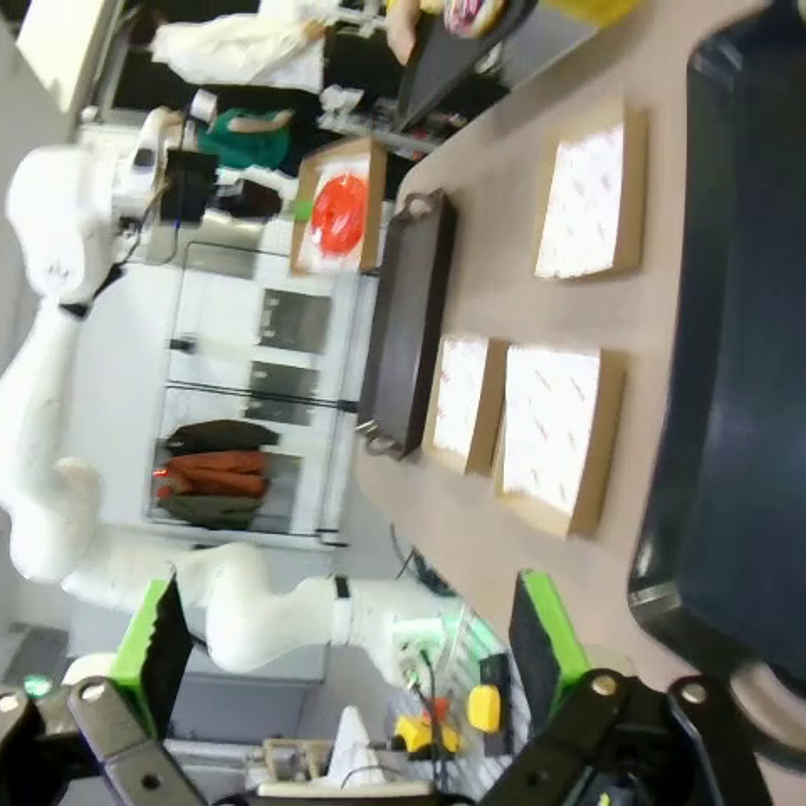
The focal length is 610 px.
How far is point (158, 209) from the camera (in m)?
0.622
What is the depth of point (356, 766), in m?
1.058
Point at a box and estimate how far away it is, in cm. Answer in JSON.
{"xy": [469, 378], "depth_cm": 65.3}
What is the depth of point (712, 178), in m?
0.314
